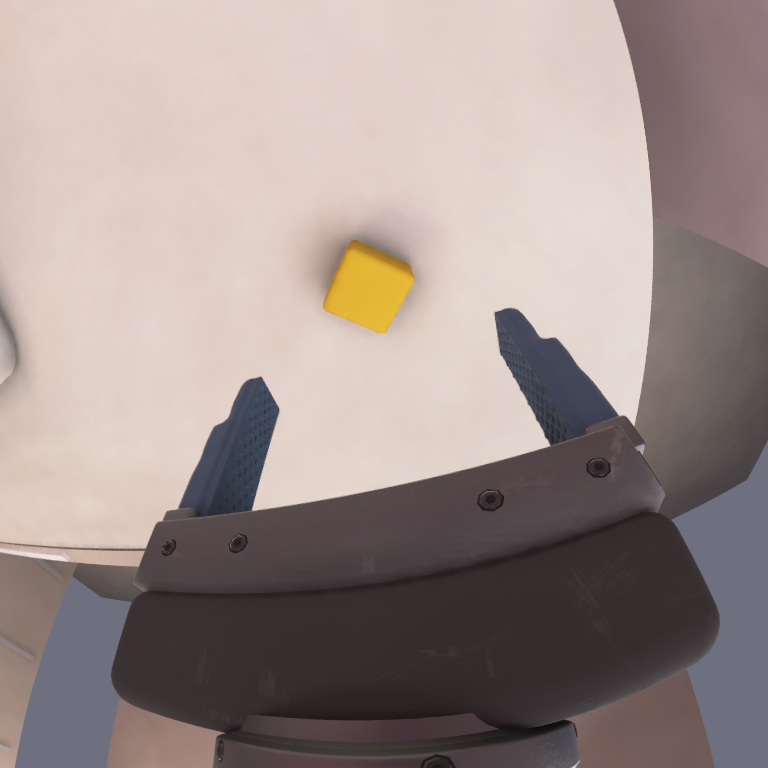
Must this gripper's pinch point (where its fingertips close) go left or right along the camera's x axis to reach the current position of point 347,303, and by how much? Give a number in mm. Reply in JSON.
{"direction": "left", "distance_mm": 20}

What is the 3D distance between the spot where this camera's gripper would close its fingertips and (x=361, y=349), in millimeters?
123

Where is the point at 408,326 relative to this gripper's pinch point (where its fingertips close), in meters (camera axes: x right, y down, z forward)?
(0.020, -0.033, 0.112)

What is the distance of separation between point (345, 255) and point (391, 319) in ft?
0.16

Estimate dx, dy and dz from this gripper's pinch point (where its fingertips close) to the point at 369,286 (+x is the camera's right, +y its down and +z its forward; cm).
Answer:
(-0.7, -5.0, 6.3)

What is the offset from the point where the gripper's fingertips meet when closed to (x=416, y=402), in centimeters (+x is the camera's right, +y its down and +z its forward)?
(2.9, 2.4, 15.1)

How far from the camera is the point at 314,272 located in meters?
0.24

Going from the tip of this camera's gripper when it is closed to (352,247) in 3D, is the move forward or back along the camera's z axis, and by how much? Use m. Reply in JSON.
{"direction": "forward", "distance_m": 0.052}

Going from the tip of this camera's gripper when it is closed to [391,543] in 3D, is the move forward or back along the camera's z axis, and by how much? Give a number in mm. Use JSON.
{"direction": "back", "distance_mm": 95}

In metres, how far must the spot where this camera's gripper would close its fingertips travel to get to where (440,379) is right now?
0.15

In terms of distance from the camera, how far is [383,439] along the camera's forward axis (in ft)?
1.08

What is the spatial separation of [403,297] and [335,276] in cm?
4.3

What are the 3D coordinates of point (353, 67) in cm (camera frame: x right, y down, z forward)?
(-1.8, -18.9, 16.4)

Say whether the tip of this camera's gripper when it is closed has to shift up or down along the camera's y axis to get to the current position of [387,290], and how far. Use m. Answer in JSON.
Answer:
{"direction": "up", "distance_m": 0.048}

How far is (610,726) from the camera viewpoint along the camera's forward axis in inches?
33.55

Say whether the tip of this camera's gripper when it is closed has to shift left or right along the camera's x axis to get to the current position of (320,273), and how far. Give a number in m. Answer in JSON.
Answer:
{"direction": "left", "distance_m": 0.041}

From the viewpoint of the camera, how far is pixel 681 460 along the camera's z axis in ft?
5.04

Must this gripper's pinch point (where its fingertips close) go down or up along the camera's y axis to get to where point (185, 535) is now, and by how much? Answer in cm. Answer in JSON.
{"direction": "down", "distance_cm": 4.4}

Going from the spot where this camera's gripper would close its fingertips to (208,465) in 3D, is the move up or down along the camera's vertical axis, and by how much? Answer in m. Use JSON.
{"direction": "down", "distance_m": 0.036}

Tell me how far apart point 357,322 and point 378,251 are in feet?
0.16
